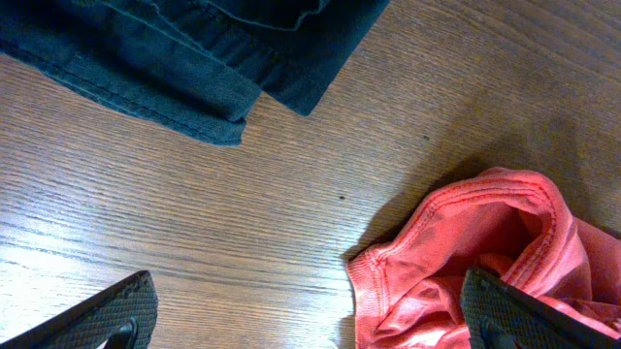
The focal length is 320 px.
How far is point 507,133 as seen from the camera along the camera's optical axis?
169 mm

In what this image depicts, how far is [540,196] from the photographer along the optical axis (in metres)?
0.138

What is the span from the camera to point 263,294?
0.605 ft

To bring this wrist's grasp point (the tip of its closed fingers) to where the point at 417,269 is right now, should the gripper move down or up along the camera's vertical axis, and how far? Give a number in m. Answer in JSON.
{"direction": "down", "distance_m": 0.021}

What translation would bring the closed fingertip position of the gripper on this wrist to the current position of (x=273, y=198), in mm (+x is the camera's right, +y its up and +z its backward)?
(-19, 22, -66)

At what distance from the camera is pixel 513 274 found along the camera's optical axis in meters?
0.144

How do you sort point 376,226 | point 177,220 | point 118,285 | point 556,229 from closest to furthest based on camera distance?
point 118,285, point 556,229, point 177,220, point 376,226

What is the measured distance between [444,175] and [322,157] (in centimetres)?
7.0

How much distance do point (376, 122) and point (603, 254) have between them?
0.180 metres

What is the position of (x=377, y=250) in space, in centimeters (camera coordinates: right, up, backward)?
(3.6, -4.2, -17.5)

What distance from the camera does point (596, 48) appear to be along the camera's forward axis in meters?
0.158

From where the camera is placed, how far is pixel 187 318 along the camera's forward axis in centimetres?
18.2

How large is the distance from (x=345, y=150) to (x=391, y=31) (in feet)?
0.189

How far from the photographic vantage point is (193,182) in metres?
0.151

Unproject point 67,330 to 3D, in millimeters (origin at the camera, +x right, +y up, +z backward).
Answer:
(-49, -31, -62)

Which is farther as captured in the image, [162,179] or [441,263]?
[441,263]

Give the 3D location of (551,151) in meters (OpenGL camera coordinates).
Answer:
(0.137, 0.014, -0.178)

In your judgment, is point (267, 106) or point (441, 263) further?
point (441, 263)

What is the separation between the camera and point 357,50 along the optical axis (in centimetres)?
13.9

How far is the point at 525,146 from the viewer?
0.174 meters

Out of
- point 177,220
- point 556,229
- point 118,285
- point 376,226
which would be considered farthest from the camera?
point 376,226

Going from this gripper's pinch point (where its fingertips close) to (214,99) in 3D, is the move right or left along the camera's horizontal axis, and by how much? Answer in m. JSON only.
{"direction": "left", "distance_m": 0.032}

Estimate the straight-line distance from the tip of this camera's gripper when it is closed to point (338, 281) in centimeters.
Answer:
10.1

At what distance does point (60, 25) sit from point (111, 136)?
5.4 cm

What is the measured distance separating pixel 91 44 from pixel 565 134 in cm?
22.4

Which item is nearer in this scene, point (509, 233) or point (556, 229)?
point (556, 229)

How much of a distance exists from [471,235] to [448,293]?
3.5cm
